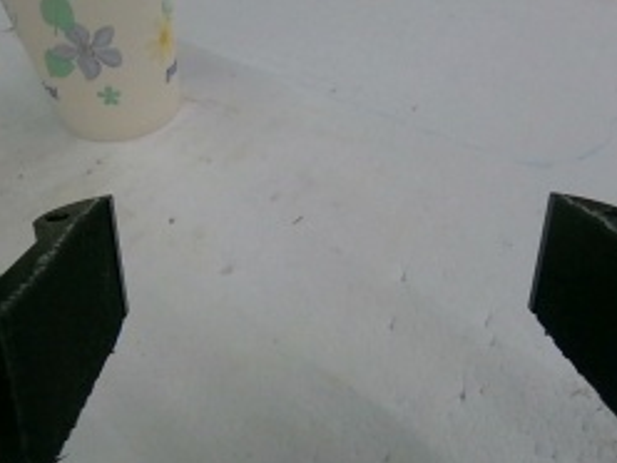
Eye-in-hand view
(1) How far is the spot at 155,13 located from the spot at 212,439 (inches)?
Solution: 5.9 inches
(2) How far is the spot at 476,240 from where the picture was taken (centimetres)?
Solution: 18.5 centimetres
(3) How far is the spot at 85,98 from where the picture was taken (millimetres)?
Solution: 205 millimetres
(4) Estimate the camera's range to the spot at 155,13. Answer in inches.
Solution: 7.8 inches
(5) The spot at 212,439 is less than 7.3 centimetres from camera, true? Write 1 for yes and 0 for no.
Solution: 0
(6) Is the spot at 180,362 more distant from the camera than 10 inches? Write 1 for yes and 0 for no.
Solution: 0
